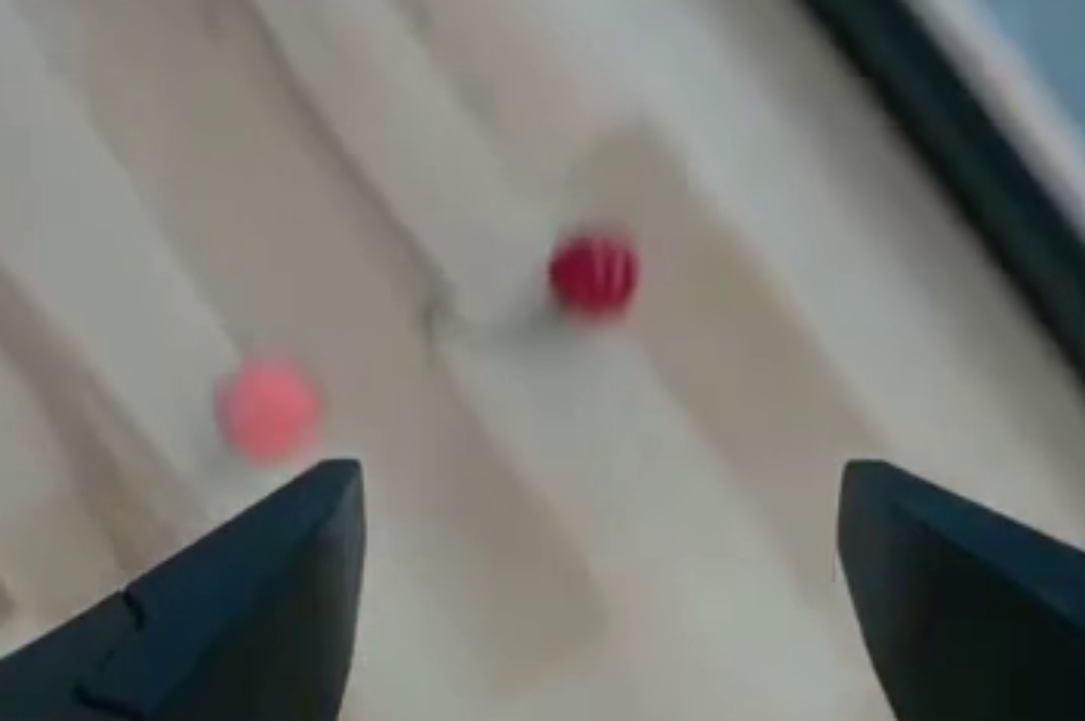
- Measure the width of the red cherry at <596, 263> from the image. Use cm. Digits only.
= 2.4
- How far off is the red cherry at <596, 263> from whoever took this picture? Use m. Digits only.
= 0.267
